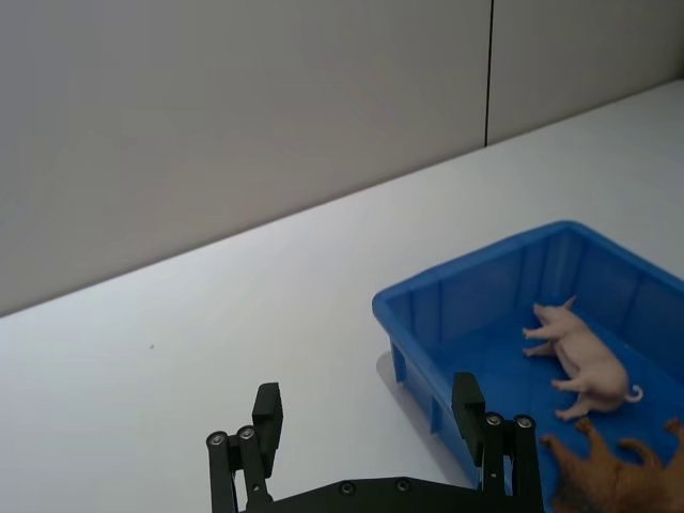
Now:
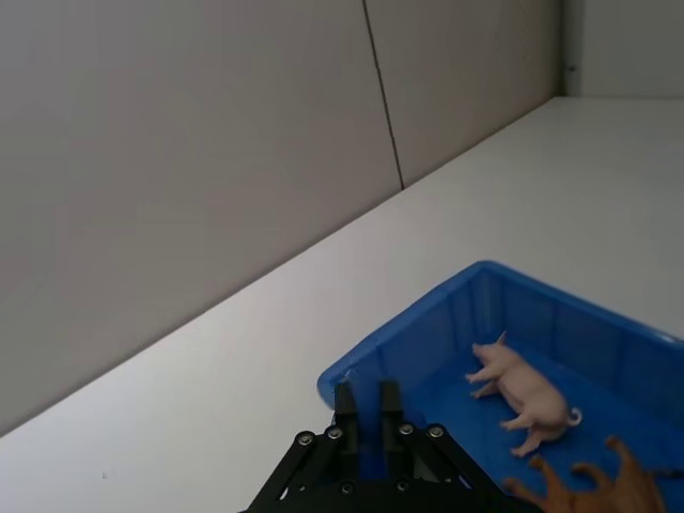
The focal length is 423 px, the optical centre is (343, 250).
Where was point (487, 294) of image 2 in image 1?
[563, 257]
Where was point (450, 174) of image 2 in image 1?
[540, 140]
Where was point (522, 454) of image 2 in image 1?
[566, 417]
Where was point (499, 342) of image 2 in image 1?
[565, 306]
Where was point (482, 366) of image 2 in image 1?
[541, 325]
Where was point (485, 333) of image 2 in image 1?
[550, 297]
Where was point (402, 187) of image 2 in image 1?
[485, 144]
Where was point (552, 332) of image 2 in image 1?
[627, 307]
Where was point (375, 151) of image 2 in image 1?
[467, 99]
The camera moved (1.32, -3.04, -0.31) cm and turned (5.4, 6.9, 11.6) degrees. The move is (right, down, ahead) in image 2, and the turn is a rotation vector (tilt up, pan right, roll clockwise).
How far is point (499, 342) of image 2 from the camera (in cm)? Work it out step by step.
Match in image 1: (565, 306)
Lens distortion: small
Without the rotation = (565, 306) rotated by (-5.4, -6.9, -11.6) degrees = (516, 304)
Shift in y = 304 - 342 = -38 px
Pixels from centre = 304 - 250 = 54 px
Depth = (focal length * move down - pixels from centre * move ahead) / shift = (423 * (-3.04) - 54 * (-0.31)) / (-38) = (-1285.92 - (-16.74)) / (-38) = -1269.18 / (-38) = 33.4 cm
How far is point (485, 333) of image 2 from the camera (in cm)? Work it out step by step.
Match in image 1: (550, 297)
Lens distortion: small
Without the rotation = (550, 297) rotated by (-5.4, -6.9, -11.6) degrees = (501, 298)
Shift in y = 298 - 333 = -35 px
Pixels from centre = 298 - 250 = 48 px
Depth = (focal length * move down - pixels from centre * move ahead) / shift = (423 * (-3.04) - 48 * (-0.31)) / (-35) = (-1285.92 - (-14.88)) / (-35) = -1271.04 / (-35) = 36.3 cm
